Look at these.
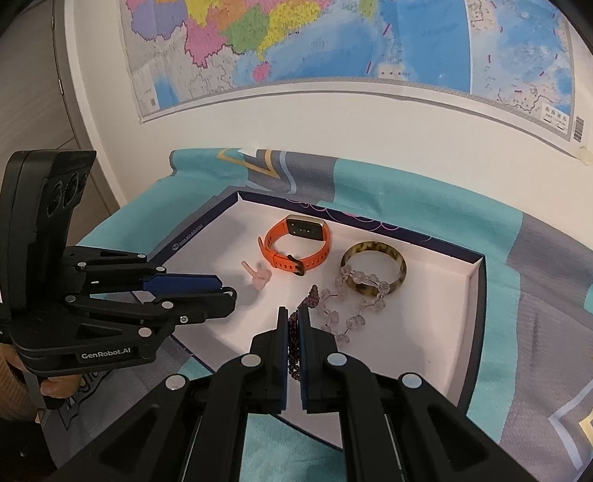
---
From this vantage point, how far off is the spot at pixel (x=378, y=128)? Roughly 10.2 inches
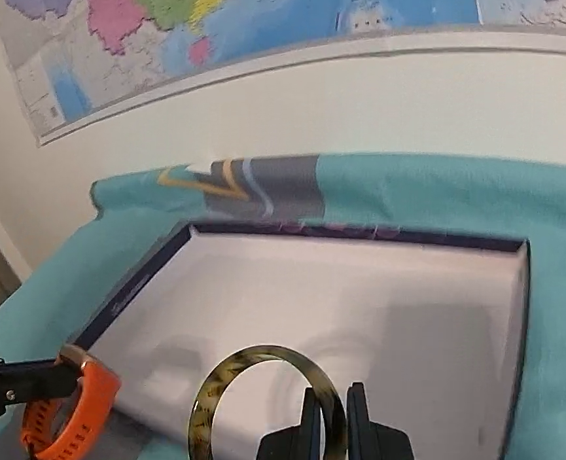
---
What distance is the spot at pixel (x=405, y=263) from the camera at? Roughly 10.8 inches
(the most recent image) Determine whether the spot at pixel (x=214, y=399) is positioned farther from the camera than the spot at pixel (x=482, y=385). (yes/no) No
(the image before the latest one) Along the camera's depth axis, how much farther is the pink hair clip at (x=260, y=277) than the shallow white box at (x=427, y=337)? Roughly 2.5 inches
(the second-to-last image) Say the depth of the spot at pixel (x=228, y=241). Roughly 10.7 inches
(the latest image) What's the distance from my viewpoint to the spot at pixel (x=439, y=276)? Roughly 10.2 inches
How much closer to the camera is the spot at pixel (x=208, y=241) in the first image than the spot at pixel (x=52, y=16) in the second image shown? 8.1 inches
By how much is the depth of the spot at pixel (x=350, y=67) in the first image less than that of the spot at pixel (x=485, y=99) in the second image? 2.0 inches
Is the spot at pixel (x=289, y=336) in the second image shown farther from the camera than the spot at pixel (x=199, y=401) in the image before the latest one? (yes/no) Yes
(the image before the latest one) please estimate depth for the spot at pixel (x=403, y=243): Roughly 8.5 inches
